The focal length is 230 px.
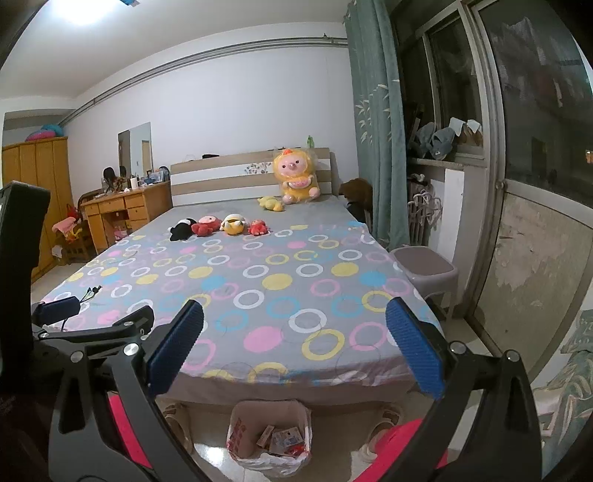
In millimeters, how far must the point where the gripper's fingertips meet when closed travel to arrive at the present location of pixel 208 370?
485

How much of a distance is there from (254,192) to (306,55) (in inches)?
64.18

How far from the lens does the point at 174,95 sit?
199.5 centimetres

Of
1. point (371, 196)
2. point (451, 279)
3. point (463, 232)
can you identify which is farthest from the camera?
point (371, 196)

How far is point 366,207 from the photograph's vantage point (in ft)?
6.165

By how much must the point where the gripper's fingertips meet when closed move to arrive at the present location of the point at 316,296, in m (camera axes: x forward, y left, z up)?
(0.603, -0.061, -0.157)

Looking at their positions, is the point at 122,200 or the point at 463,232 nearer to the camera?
the point at 463,232

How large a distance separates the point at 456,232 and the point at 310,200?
133.6 cm

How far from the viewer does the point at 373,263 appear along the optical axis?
895mm

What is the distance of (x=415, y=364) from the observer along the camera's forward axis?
9.2 centimetres

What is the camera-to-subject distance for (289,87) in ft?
6.576

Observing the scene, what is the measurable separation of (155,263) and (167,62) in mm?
2399

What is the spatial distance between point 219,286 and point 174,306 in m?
0.192

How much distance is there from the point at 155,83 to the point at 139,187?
1.333 m

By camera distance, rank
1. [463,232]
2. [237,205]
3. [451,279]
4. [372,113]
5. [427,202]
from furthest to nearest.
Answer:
[237,205] → [372,113] → [427,202] → [463,232] → [451,279]

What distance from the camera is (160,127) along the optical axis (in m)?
2.118

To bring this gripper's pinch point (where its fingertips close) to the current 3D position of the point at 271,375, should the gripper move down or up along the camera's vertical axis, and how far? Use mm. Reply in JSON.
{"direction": "down", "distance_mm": 280}

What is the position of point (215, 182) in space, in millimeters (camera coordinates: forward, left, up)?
(2270, 865, 583)

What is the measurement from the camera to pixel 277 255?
3.450ft

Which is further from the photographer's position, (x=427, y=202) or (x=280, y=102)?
(x=280, y=102)

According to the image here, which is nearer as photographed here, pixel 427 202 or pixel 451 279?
pixel 451 279

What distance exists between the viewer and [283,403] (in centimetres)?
55.6

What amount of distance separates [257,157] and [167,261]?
5.007ft

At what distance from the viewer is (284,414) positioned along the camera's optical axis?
0.576 metres

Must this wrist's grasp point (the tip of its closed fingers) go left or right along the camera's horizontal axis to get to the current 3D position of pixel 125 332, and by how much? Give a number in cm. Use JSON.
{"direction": "left", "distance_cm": 10.2}

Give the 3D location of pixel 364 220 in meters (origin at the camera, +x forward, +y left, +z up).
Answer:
(1.937, -0.590, 0.150)

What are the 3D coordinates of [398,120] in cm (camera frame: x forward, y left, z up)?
(113.7, -60.3, 69.6)
